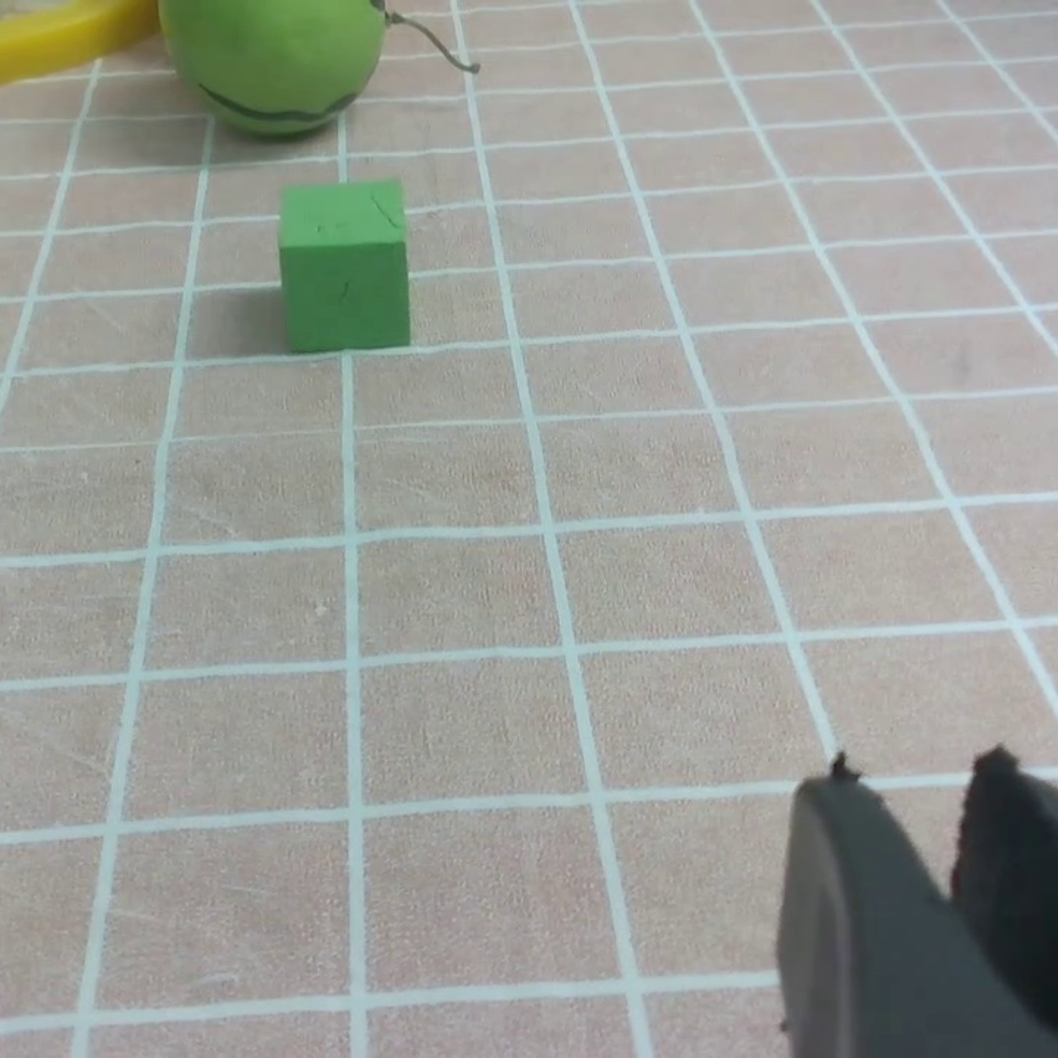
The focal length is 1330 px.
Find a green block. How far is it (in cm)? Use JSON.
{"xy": [343, 269], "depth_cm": 36.8}
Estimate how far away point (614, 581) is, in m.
0.313
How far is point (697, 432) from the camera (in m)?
0.351
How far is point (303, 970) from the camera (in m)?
0.245
